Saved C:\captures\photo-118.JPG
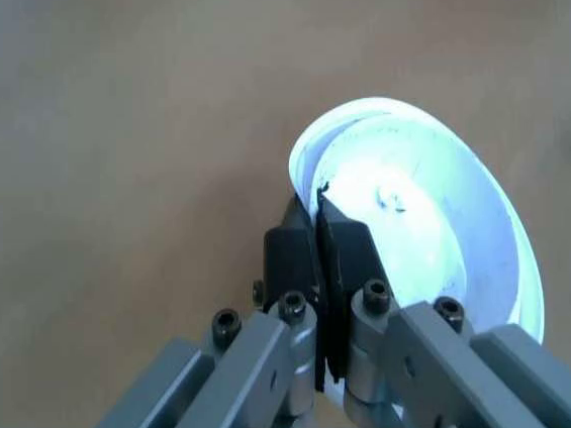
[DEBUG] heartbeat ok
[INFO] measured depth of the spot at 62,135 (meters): 0.256
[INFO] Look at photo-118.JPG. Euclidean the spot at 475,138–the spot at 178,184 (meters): 0.225
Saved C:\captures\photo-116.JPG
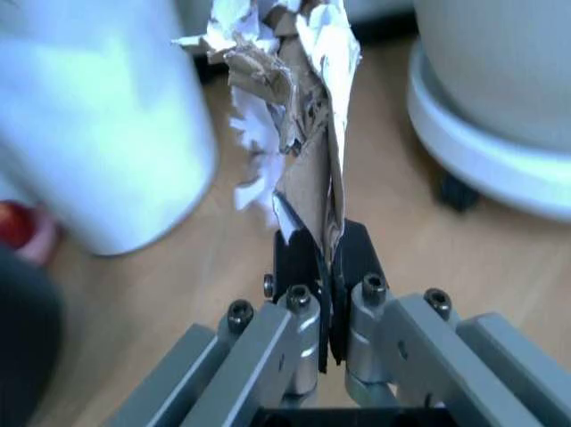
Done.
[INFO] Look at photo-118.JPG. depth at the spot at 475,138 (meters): 0.252
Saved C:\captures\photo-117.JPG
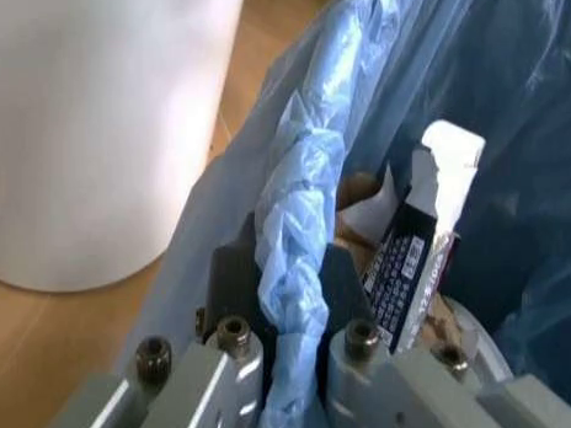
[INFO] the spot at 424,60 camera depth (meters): 0.186
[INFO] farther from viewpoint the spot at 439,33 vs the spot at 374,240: spot at 374,240
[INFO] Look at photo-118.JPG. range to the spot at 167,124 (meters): 0.259
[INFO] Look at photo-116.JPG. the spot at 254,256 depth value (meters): 0.533
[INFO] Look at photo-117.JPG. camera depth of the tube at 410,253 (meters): 0.198
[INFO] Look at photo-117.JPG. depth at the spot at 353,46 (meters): 0.131
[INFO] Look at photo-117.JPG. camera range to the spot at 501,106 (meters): 0.204
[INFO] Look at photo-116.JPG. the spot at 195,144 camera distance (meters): 0.553
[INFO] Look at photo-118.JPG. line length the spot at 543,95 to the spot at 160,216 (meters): 0.307
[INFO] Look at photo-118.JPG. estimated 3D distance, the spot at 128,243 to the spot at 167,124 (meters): 0.079
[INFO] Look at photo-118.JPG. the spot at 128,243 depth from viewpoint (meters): 0.222
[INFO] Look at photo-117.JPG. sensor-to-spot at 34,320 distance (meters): 0.396
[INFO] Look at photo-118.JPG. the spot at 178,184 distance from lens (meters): 0.239
